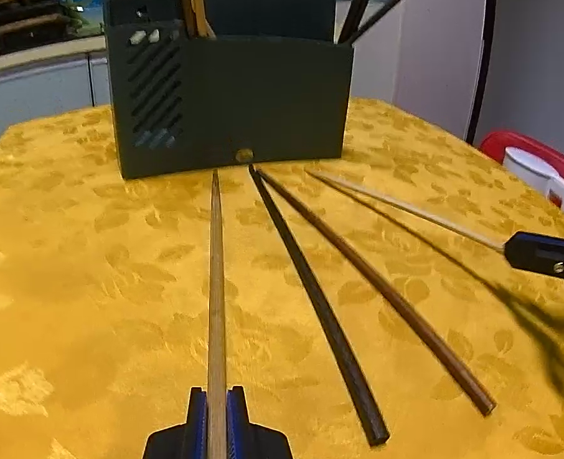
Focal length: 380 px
Estimate the distance between the camera and the dark green utensil holder at (234, 99). (in inches) Roughly is fine. Return JSON.
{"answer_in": 12}
Which is at less depth: the light brown chopstick at (216, 292) or the spot at pixel (392, 97)? Return JSON.
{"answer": "light brown chopstick at (216, 292)"}
Next: the spot at pixel (5, 456) or the dark brown chopstick at (391, 295), which is closer to the camera? Return JSON.
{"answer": "spot at pixel (5, 456)"}
What distance is the yellow table at (25, 299) from the camera at? (in inches) Roughly is fine. Return JSON.
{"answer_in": 7}
what is distance between the yellow table at (25, 299) and the black chopstick at (317, 297)
(in inches) Roughly is fine. Return JSON.
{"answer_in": 6}
Distance of the black chopstick at (317, 297) from the lens? (in inches) Roughly is fine. Return JSON.
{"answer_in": 7}
I want to know how far the spot at pixel (32, 311) is from the camera. (in inches) Roughly is fine. Return JSON.
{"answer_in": 6}
Give the depth of the spot at pixel (222, 179) relative to the camera. (in inches) Roughly is fine. Return JSON.
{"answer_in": 12}
